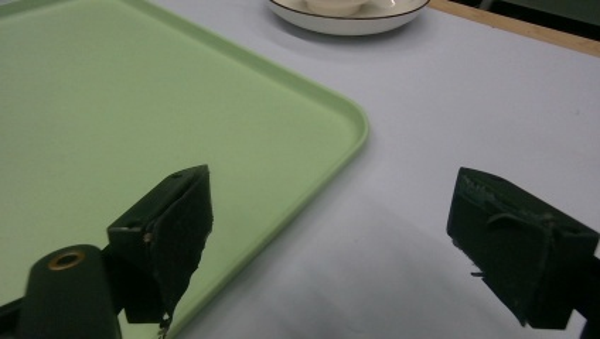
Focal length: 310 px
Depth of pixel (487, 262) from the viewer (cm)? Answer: 7.8 cm
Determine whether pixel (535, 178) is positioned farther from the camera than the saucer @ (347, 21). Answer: No
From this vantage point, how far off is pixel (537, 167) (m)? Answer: 0.200 m
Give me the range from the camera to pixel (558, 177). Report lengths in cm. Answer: 19.5 cm
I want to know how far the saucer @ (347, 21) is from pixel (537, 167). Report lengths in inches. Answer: 7.4 in
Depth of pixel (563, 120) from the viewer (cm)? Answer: 23.2 cm
